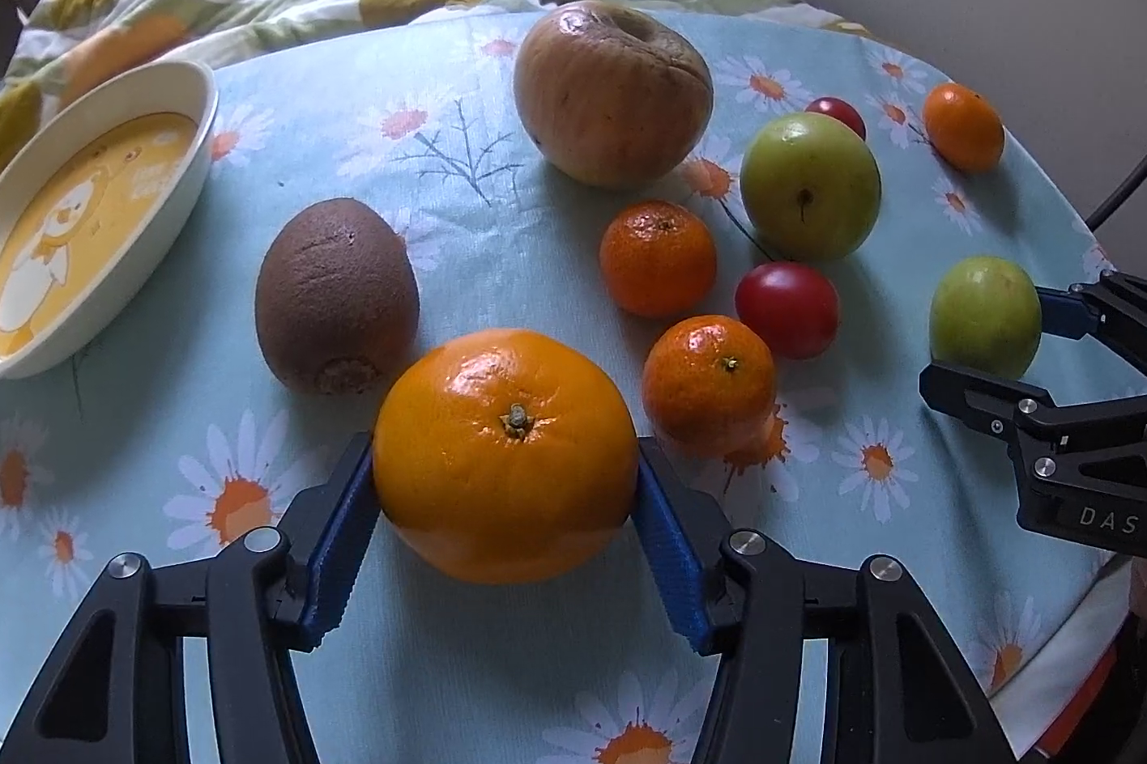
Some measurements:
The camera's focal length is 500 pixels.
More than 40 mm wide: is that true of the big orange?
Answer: yep
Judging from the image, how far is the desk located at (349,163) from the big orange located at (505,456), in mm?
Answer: 156
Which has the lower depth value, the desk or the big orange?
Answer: big orange
